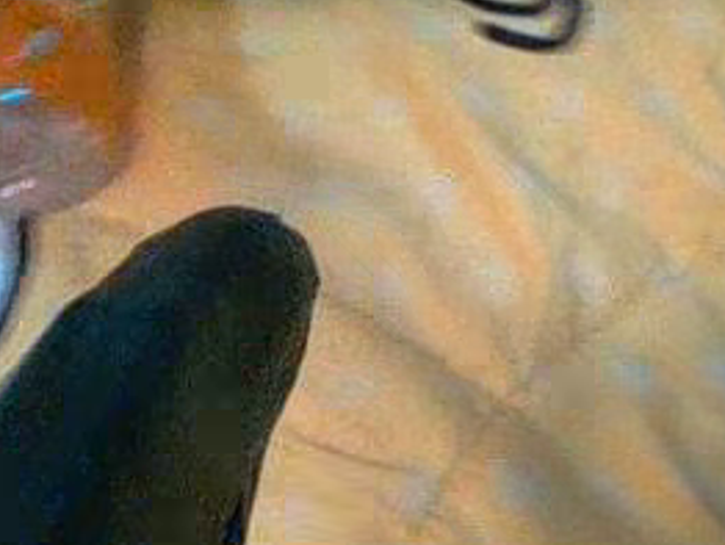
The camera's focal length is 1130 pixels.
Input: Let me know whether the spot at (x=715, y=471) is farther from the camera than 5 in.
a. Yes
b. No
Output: a.
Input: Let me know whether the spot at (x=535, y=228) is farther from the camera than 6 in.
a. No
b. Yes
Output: b.
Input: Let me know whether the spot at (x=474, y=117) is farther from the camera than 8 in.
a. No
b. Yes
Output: b.
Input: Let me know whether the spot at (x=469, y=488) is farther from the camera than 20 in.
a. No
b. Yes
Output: a.
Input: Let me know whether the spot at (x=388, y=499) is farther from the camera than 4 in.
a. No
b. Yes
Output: b.
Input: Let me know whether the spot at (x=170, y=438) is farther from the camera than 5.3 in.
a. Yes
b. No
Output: b.
